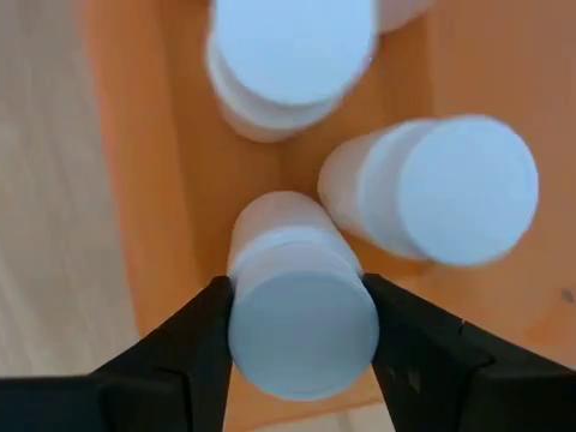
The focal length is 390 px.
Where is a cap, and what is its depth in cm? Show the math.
Pixel: (301, 329)
Opposite edges: (303, 244), (303, 400)
Apparent span = 400 − 244 = 156 px
Real span ≈ 3.5 cm
Depth = focal length × real span / apparent span = 390 × 3.5 / 156 = 8.8 cm
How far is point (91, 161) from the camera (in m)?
0.149
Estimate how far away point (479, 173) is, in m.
0.086
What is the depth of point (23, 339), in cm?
15.5
